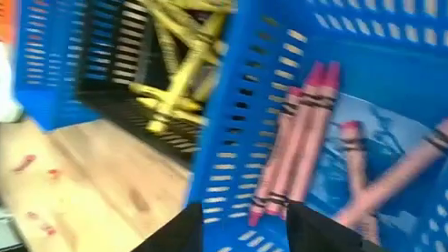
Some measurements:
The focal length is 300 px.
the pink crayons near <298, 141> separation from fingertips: 0.07 m
